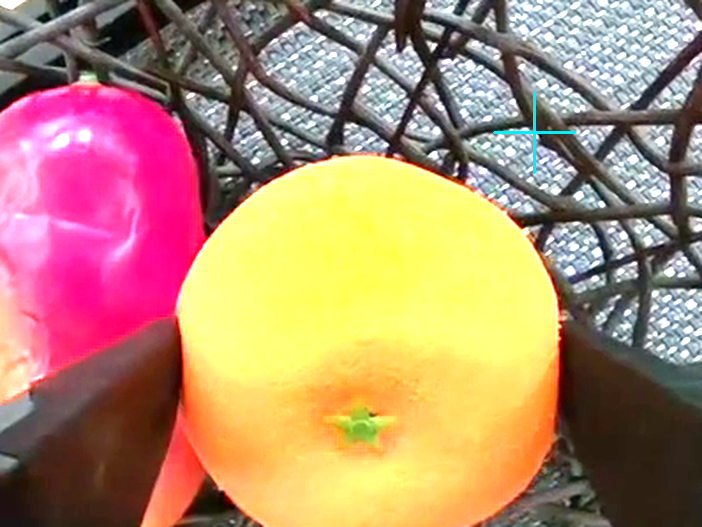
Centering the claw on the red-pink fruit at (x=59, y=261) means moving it 65 mm left and 13 mm up.
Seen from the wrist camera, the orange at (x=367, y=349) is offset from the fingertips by 4 mm left.
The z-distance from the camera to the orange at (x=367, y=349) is 88 mm.
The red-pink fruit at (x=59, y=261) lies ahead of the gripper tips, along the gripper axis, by 11 mm.
